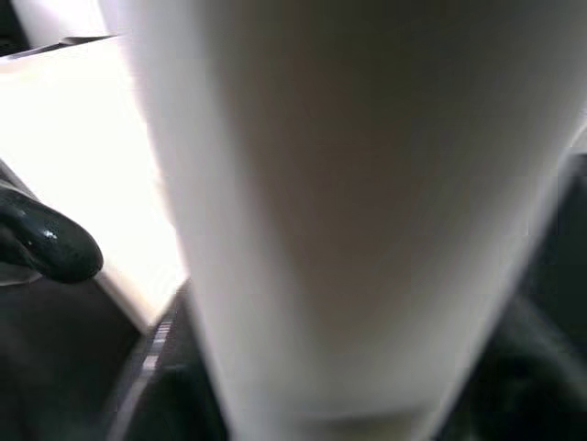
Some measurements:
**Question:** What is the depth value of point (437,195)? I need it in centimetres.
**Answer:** 4.8

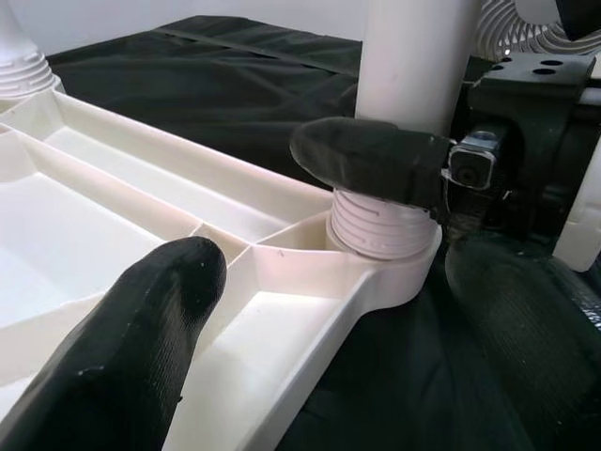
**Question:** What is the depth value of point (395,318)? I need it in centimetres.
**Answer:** 17.2

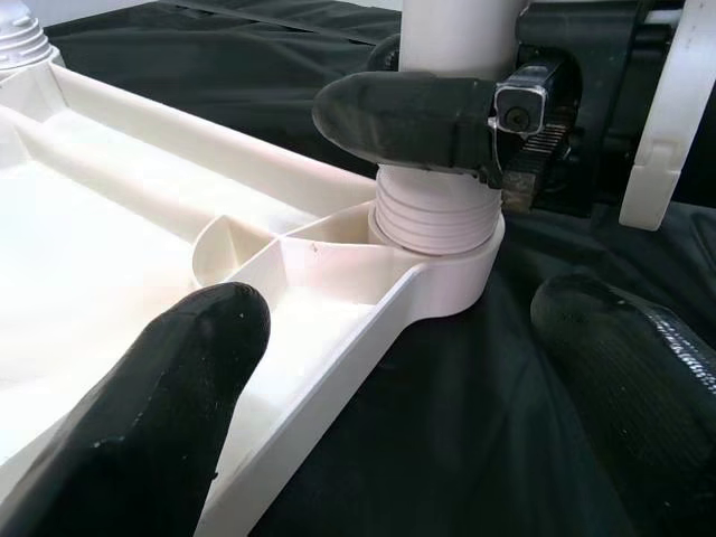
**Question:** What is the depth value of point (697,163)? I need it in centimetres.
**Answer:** 10.2

